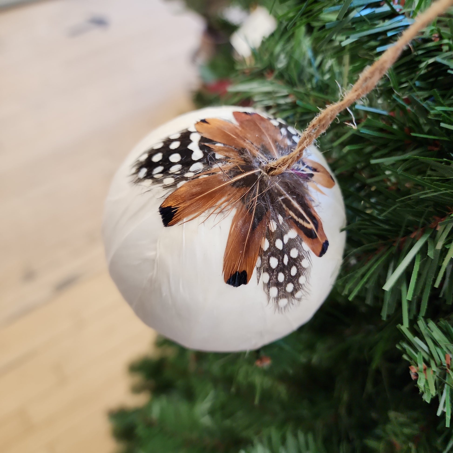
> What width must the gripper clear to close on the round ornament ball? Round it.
0.08 m
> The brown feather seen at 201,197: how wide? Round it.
0.01 m
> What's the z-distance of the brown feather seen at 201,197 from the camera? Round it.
0.19 m
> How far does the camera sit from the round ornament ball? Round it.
0.19 m
